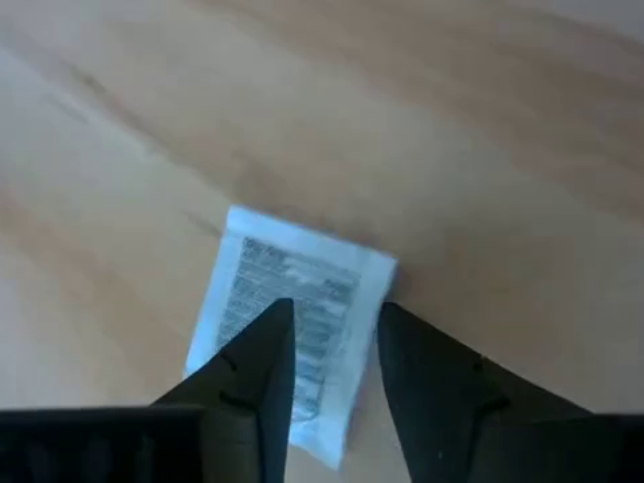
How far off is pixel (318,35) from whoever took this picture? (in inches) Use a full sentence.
Along the camera's viewing axis, pixel (318,35) is 4.2 inches out.
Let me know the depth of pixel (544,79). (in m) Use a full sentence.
Measured from the camera, pixel (544,79) is 0.092 metres away.
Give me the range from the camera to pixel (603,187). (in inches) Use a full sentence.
Pixel (603,187) appears at a camera distance of 3.5 inches.
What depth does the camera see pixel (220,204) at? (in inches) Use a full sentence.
From the viewpoint of this photo, pixel (220,204) is 4.6 inches away.
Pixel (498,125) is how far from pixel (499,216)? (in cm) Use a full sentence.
In the real scene, pixel (499,216) and pixel (498,125) are separated by 2.0 centimetres, point to point.
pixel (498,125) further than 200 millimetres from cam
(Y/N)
N
